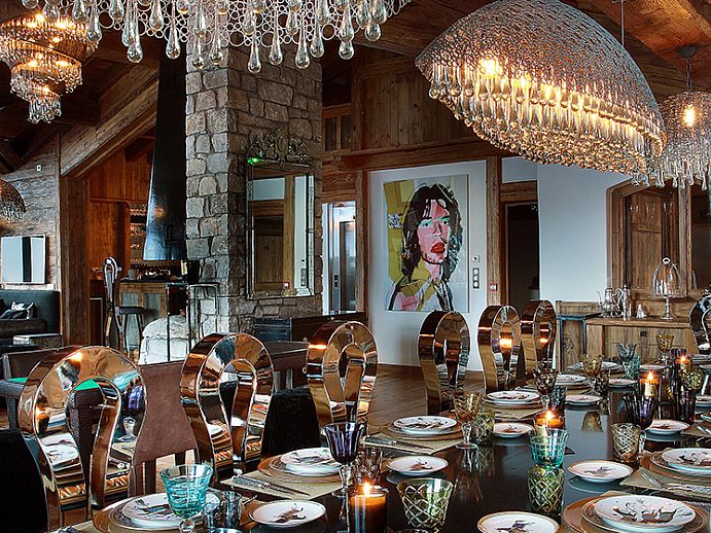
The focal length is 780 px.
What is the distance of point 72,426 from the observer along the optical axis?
6.25 ft

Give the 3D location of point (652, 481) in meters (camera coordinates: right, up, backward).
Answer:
(0.73, -0.52, -1.84)

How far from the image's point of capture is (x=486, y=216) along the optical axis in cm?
786

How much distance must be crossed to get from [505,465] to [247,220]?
437 cm

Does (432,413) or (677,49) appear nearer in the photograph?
(432,413)

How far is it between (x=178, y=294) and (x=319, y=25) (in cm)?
457

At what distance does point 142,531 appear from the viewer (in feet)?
5.16

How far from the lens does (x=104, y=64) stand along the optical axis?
391 inches

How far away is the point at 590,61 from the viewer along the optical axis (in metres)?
2.70

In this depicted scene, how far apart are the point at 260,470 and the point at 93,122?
29.7 feet

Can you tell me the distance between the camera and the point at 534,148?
3.50 m

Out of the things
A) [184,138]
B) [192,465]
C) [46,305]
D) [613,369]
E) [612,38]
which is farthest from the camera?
[46,305]

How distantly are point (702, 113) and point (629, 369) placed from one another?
1.41 meters

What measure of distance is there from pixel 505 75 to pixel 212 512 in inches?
72.1

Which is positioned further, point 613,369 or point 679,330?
point 679,330

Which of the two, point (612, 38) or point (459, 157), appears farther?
point (459, 157)

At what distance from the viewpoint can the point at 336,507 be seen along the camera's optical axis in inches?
68.7

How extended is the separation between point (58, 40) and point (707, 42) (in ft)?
12.7

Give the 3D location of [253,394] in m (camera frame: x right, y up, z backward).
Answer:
(-0.29, -0.37, -2.29)

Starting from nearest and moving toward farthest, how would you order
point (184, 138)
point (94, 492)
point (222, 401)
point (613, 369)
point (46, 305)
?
point (94, 492), point (222, 401), point (613, 369), point (184, 138), point (46, 305)

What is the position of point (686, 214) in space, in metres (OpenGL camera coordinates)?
(2.68, 0.42, -6.08)

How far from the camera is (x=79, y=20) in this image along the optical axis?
214cm

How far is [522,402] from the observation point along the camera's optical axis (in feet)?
9.40
